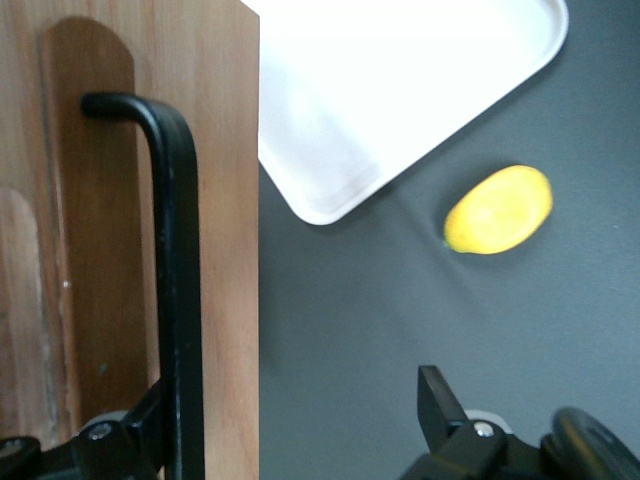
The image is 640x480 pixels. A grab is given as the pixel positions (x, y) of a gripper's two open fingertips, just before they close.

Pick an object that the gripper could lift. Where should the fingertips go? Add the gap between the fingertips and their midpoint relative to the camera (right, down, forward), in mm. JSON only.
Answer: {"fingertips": [[464, 177], [526, 247]], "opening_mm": 75, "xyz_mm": [139, -23, 312]}

